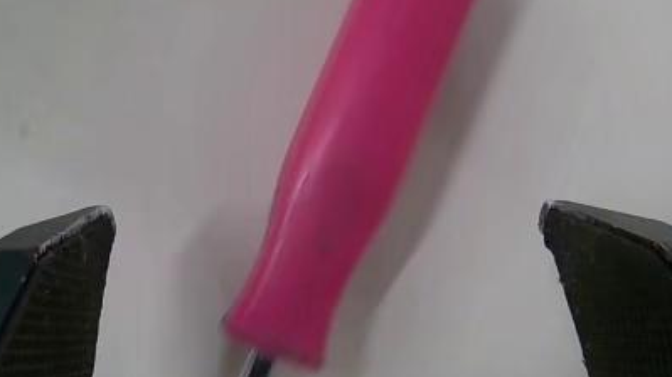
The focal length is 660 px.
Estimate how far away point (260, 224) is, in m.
0.119
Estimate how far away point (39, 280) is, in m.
0.071
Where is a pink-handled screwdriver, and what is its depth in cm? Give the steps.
Position in the image: (371, 123)
Edge pixels: (270, 218), (361, 255)
Size in pixels = √((361 - 270)² + (255 - 218)²) = 98 px
Actual size ≈ 1.6 cm
Depth = focal length × actual size / size in pixels = 660 × 1.6 / 98 = 10.8 cm
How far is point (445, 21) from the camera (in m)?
0.113
